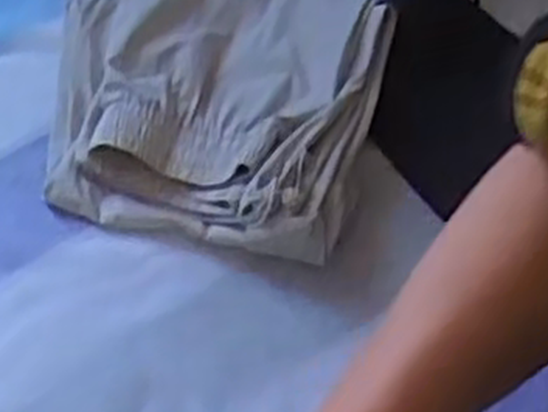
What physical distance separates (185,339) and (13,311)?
0.479ft

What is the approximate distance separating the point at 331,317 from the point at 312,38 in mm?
244

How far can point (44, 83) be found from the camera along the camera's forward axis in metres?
0.952

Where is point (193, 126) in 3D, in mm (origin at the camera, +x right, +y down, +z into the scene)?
(-69, -68, 913)

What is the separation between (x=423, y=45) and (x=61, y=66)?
1.053 feet

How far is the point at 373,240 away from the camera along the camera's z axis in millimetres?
909

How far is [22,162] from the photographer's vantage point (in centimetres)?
95.3

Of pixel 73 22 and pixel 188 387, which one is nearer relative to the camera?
pixel 188 387

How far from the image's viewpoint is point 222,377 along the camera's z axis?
34.34 inches

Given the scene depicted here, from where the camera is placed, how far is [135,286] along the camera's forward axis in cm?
88.4

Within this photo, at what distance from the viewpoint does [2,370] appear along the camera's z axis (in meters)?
0.873

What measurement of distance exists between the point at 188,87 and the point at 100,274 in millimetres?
177

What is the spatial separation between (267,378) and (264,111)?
0.230 meters

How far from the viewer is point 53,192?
921 millimetres

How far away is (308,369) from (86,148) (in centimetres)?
26.1

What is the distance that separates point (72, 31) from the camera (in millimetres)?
959

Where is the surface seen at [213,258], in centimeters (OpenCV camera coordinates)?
(-5.0, 4.3, 88.5)

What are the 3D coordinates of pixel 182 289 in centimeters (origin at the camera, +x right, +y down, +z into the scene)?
(-7.5, 6.9, 88.1)

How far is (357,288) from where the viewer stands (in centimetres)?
90.9
